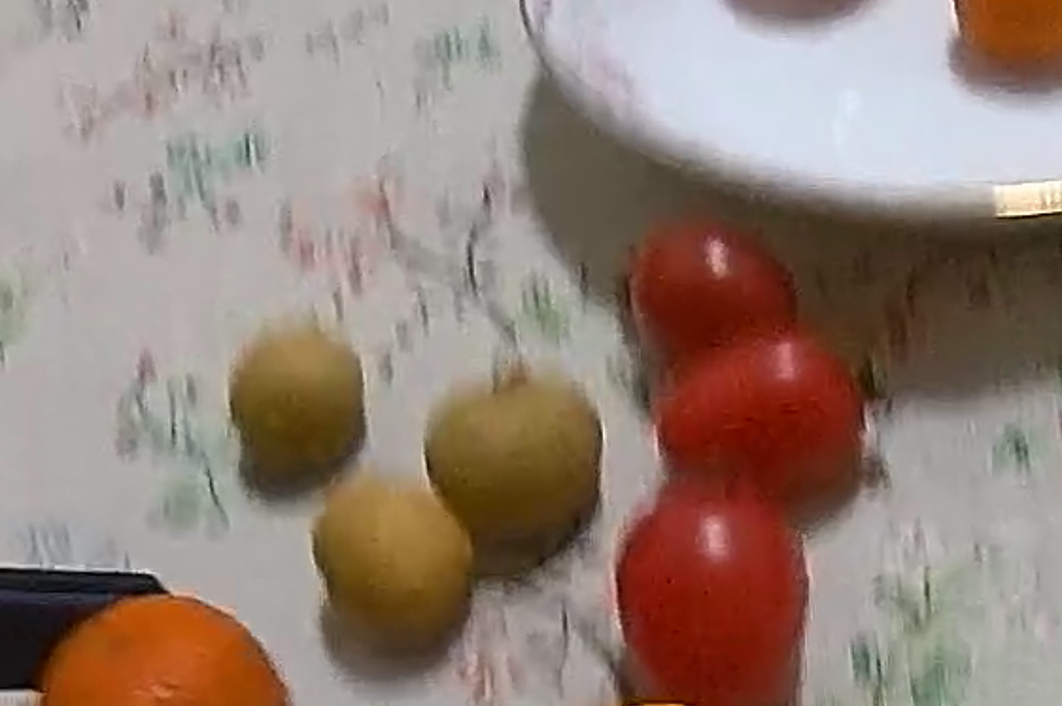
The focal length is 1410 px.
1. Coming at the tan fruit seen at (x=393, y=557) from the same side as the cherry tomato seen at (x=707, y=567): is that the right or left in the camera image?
Right.
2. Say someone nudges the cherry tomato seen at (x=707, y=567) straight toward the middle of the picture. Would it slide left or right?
Left.
